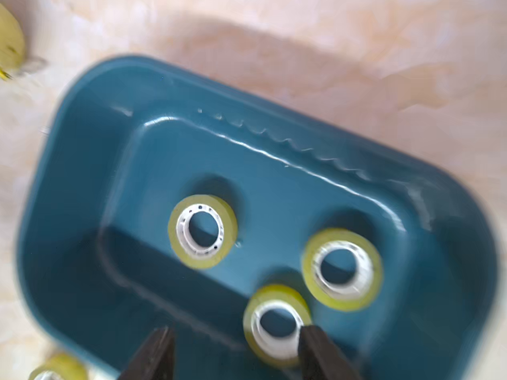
### my fingertips and the yellowish tape roll @ (347, 297), less than 19 centimeters apart?
Yes

